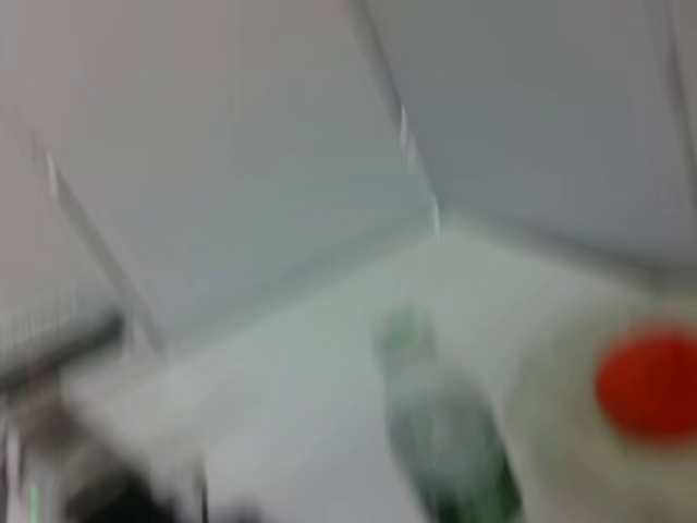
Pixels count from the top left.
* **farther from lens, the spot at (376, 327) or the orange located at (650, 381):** spot at (376, 327)
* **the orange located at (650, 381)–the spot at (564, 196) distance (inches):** 11.3
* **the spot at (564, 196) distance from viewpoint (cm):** 65.9
